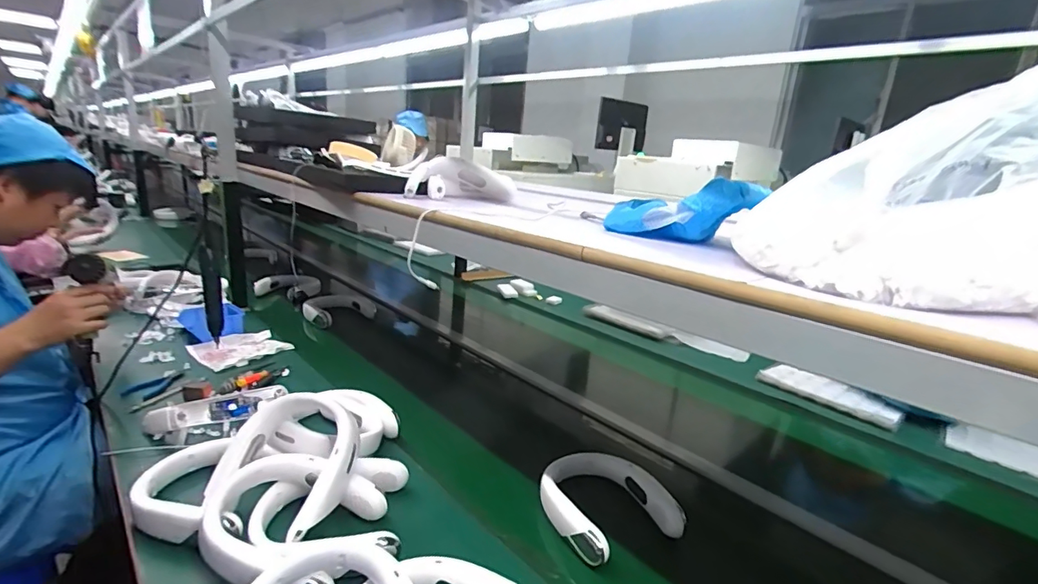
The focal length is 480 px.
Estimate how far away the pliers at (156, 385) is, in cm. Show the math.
Edge pixels: (120, 396), (184, 374)
Physical span across the line of sight ≈ 13.9 cm
Span in the image = √((184 − 120)² + (396 − 374)²) = 68 px
Depth = focal length × physical span ÷ span in the image = 480 × 13.9 ÷ 68 = 98.1 cm
